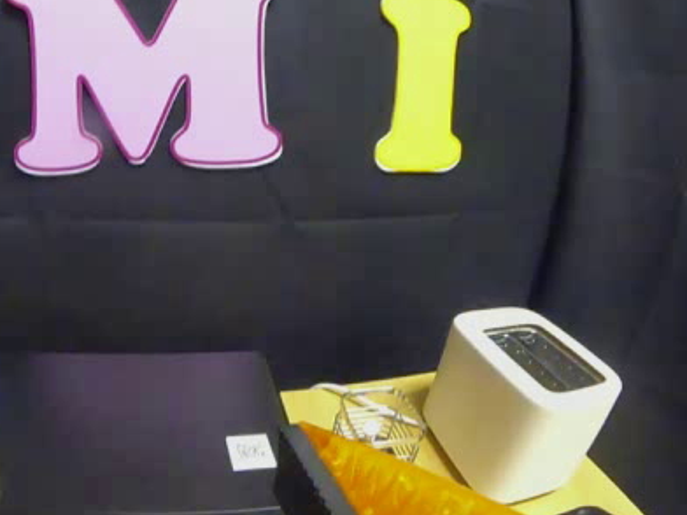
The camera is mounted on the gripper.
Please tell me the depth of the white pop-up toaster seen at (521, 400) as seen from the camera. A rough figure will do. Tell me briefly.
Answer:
Close to 507 millimeters.
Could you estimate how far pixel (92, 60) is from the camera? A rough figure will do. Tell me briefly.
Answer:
About 657 millimeters from the camera.
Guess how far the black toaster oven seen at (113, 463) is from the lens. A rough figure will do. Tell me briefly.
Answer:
Maybe 308 millimeters.
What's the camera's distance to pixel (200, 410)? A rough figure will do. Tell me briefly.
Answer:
Depth: 375 millimeters.
